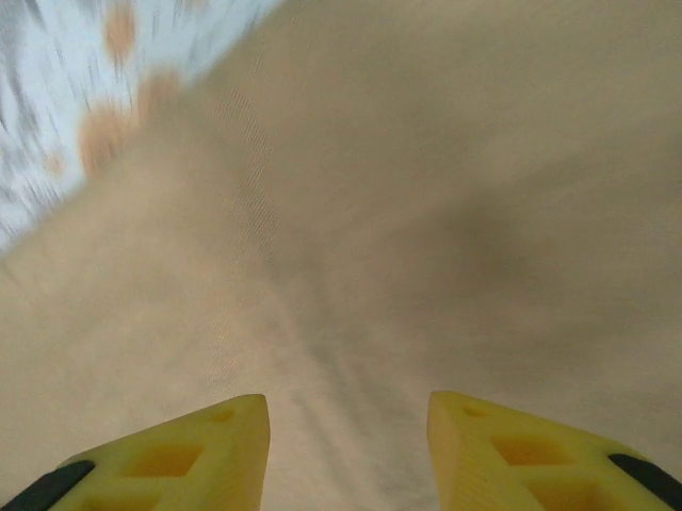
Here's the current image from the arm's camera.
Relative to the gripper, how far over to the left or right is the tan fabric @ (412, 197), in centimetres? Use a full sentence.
The lateral offset of the tan fabric @ (412, 197) from the gripper fingertips is 2.4 centimetres right.
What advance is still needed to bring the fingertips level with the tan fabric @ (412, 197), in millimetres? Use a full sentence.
Looking down the gripper's axis, the fingertips are behind the tan fabric @ (412, 197) by 73 millimetres.
